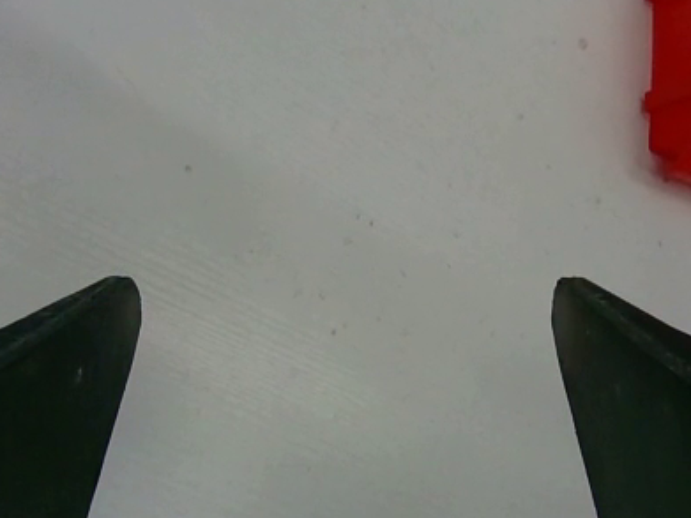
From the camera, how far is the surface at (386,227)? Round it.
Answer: About 14 in
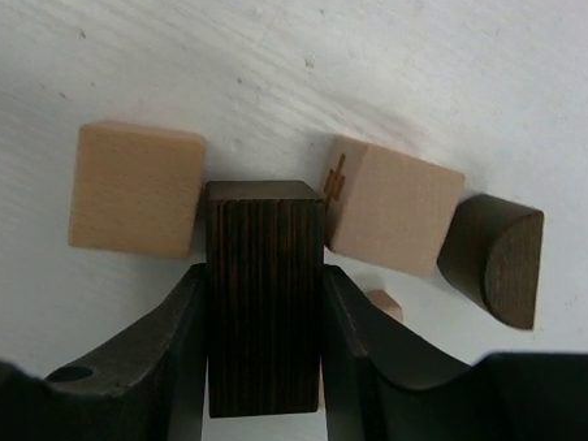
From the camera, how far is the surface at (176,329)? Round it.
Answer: About 4 in
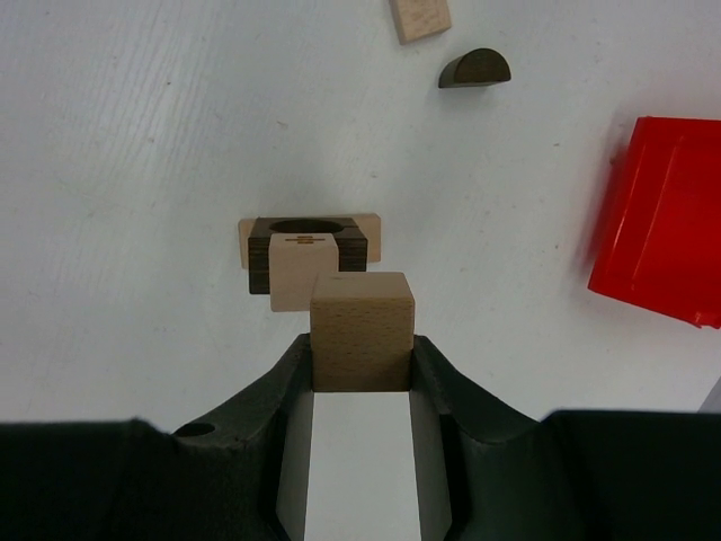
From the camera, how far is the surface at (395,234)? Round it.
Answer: About 12 in
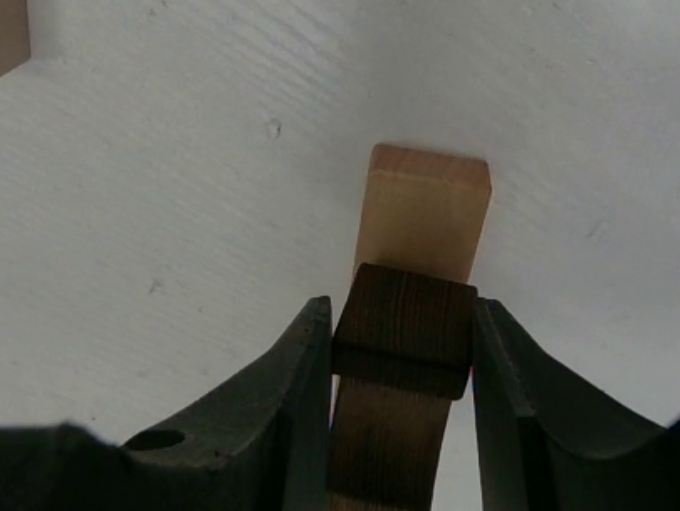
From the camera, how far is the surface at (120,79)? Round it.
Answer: About 6 in
